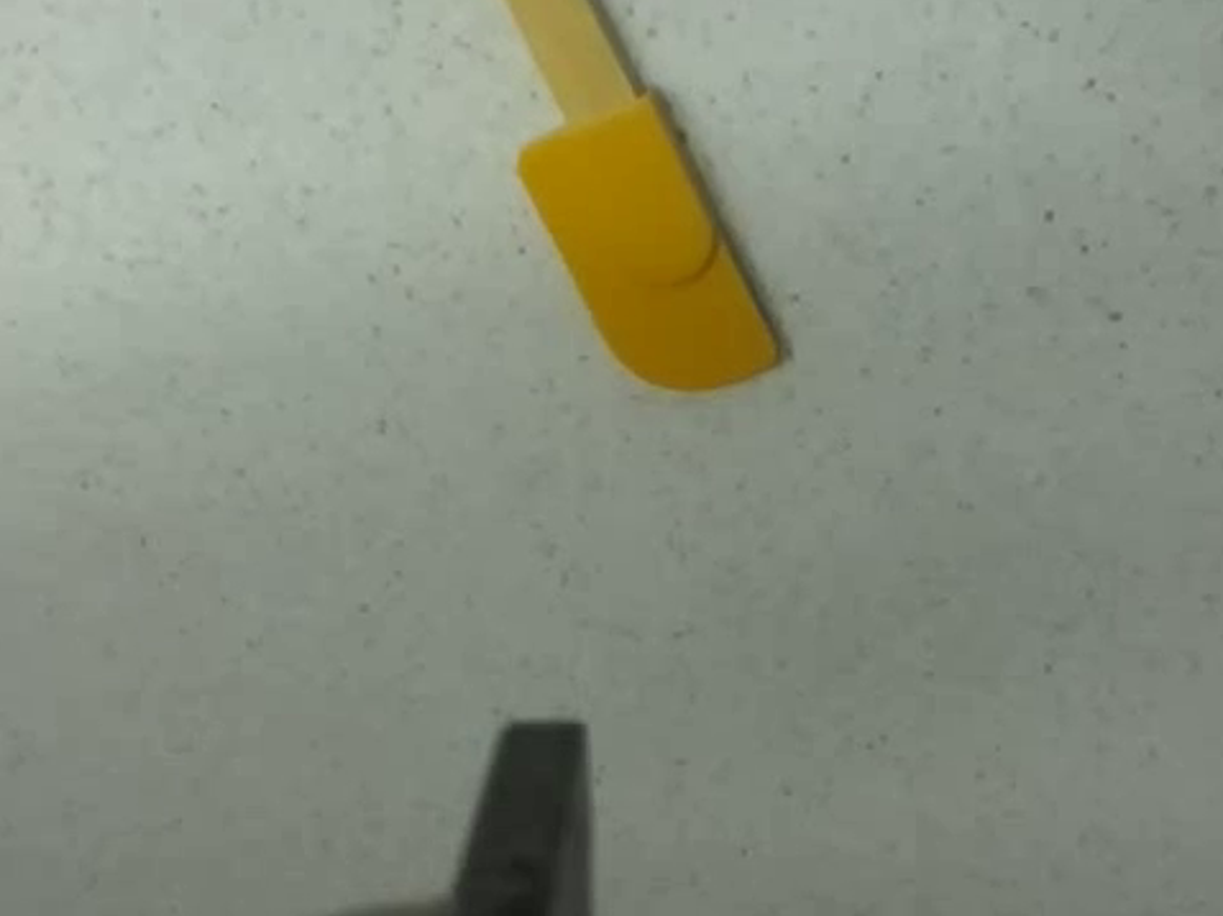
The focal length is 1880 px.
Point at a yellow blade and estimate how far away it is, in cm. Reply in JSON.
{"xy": [607, 177], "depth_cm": 40.9}
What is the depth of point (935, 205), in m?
0.411
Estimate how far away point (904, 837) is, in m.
0.505
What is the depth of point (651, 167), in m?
0.406
